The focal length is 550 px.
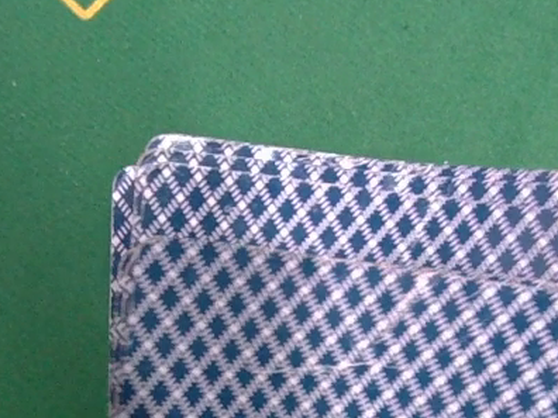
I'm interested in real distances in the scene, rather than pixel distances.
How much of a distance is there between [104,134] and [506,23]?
7.6cm

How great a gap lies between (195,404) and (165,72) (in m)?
0.062

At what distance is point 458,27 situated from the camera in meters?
0.100

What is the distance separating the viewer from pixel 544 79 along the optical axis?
98 millimetres

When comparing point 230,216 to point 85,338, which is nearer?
point 230,216

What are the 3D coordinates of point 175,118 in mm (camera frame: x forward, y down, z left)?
(104, -16, 19)

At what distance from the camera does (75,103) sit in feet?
0.348

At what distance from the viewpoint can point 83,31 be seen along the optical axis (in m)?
0.106

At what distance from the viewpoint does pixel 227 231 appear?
0.250ft

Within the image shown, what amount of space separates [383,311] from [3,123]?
0.081 metres

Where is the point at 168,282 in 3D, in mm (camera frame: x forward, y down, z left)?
(69, 9, 13)

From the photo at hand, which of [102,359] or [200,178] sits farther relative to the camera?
[102,359]

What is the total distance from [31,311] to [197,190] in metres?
0.050

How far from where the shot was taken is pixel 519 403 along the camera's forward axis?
60mm

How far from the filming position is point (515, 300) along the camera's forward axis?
0.061 m

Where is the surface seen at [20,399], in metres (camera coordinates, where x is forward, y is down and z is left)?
(0.104, 0.036, 0.048)

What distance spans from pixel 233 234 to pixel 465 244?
3.1 centimetres

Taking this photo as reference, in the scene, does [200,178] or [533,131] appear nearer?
[200,178]

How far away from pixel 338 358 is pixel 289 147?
48 millimetres

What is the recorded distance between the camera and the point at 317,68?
102 millimetres

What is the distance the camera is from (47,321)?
105mm
